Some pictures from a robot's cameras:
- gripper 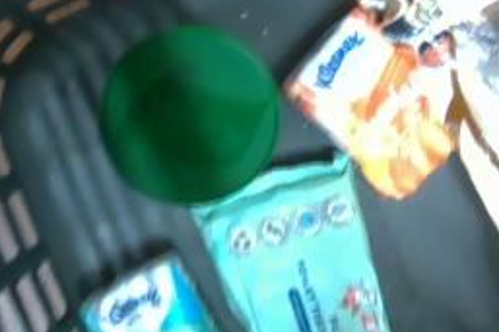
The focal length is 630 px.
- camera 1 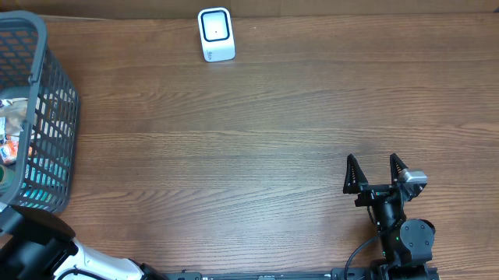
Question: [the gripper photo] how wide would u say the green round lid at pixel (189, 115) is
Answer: 2.5 inches.

